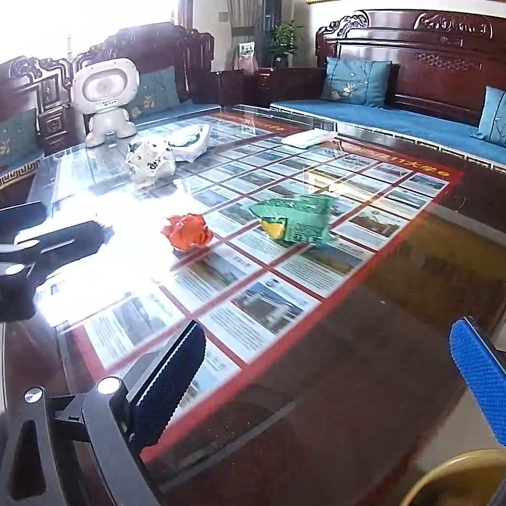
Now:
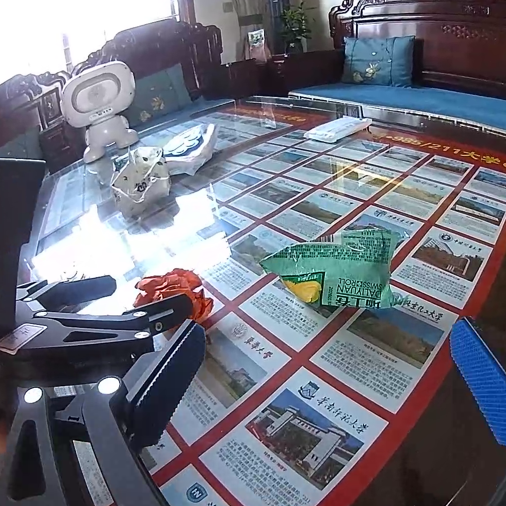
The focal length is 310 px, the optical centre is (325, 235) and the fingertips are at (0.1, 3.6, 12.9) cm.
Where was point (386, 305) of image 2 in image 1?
[325, 241]
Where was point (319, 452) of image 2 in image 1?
[275, 314]
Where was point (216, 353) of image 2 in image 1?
[212, 264]
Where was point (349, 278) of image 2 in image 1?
[303, 223]
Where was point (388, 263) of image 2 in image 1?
[328, 215]
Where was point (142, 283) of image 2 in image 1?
[168, 217]
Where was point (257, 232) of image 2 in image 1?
[243, 201]
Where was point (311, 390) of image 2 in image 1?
[273, 282]
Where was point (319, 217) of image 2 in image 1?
[287, 194]
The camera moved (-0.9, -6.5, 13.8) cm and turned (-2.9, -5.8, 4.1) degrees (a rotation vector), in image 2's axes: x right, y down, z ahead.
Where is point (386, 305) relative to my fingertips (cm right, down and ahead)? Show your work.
Match in image 1: (325, 241)
Lens distortion: small
Without the rotation = (325, 241) rotated by (2.9, 5.8, -4.1) degrees = (356, 224)
Disparity in y = 224 - 305 = -81 px
Pixels from centre = 224 - 235 = -11 px
Depth = (focal length × move down - pixels from centre × move ahead) / disparity = (310 × (-6.5) - (-11) × 13.8) / (-81) = (-2015 - (-151.8)) / (-81) = -1863.2 / (-81) = 23.0 cm
Right of the camera ≈ 4.7 cm
Down from the camera ≈ 5.4 cm
From the fingertips = (right, down, depth) - fingertips = (4.7, 5.4, 23.0) - (0.1, 3.6, 12.9) = (4.6, 1.8, 10.1) cm
Would closing now pinch that exact spot? no
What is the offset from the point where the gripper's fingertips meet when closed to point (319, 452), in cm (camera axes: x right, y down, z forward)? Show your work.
Match in image 1: (275, 314)
Lens distortion: too large to triangulate
Depth ≈ 14.9 cm
Right of the camera ≈ -0.4 cm
Down from the camera ≈ 12.8 cm
From the fingertips = (right, down, depth) - fingertips = (-0.4, 12.8, 14.9) - (0.1, 3.6, 12.9) = (-0.5, 9.2, 2.0) cm
Would closing now pinch that exact spot? no
